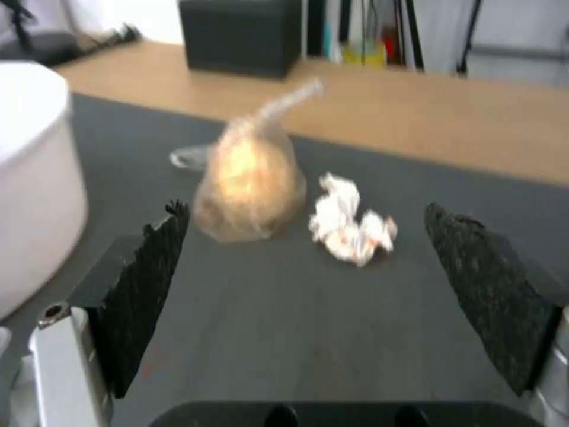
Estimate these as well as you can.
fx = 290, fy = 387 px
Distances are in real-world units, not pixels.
The straight-line distance between pixel (x=233, y=375) and pixel (x=104, y=180) is 24.1 centimeters.
Going straight from the crumpled tissue @ (x=350, y=228) to pixel (x=381, y=206) covers 6.7 centimeters.
Straight-line distance, pixel (x=154, y=237) to pixel (x=544, y=385): 11.4 centimeters.
The distance from the camera to the crumpled tissue @ (x=350, y=228) is 24.5 centimeters.
Looking through the camera, pixel (x=544, y=385) is about 7.1 centimeters away.
Pixel (x=32, y=222) and pixel (x=149, y=40) sit about 60.7 centimeters from each other.
Measured from the camera, the closer of pixel (x=104, y=180) and pixel (x=32, y=222) is pixel (x=32, y=222).
